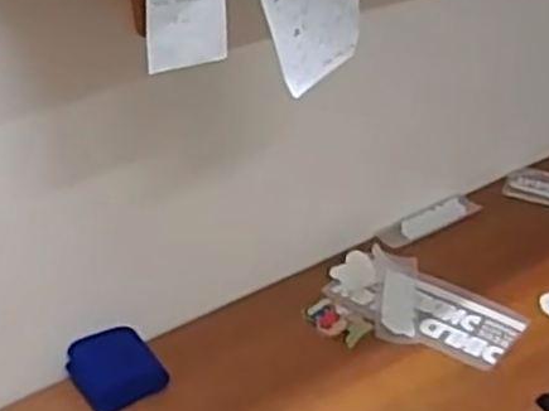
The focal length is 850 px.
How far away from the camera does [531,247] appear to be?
4.756ft

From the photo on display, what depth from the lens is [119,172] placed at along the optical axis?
1.175m

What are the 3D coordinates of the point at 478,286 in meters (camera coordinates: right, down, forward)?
(0.313, 0.122, 1.358)

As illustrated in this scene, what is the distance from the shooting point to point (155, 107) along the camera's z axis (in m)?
1.165

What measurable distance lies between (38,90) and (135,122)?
149 mm

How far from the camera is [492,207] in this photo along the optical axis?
1.544 meters

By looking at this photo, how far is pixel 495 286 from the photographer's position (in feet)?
4.452

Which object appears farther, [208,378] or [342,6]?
[208,378]

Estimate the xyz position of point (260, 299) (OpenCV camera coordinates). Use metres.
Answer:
(-0.024, 0.144, 1.343)

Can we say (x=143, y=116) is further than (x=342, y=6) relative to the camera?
Yes

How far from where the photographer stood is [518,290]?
4.420 feet

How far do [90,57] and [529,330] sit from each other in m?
0.728

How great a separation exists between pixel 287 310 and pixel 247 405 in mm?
201

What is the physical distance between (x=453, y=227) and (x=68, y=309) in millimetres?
672

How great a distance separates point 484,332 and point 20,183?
684 mm

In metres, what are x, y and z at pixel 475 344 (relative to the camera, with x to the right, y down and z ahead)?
(0.278, 0.191, 1.235)

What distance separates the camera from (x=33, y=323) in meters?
1.169

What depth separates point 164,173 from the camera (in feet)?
3.977

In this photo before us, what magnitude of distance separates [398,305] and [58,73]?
2.007ft

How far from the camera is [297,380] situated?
1.190 meters
